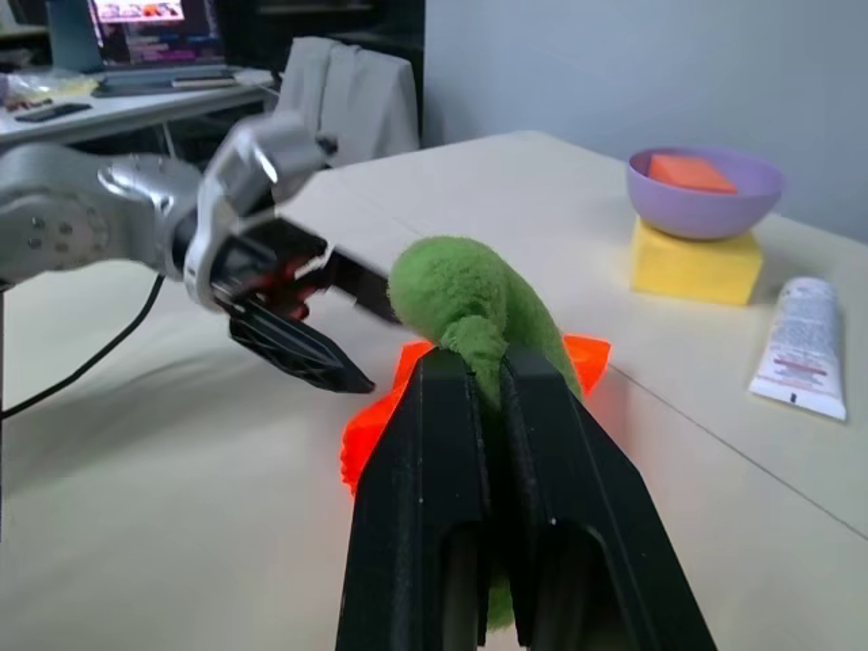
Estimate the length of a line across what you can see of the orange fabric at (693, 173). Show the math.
Physical size: about 6.6 cm
Edge pixels: (650, 167), (725, 178)
Apparent size = sqrt((725 - 650)^2 + (178 - 167)^2) = 76 px
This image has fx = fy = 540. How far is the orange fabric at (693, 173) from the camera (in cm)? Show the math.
Depth = focal length * physical size / apparent size = 540 * 6.6 / 76 = 46.9 cm
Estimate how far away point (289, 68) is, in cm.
129.6
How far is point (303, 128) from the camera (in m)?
0.253
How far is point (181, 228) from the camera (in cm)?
29.3
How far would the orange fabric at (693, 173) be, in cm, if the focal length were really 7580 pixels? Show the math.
Depth = focal length * physical size / apparent size = 7580 * 6.6 / 76 = 658.3 cm
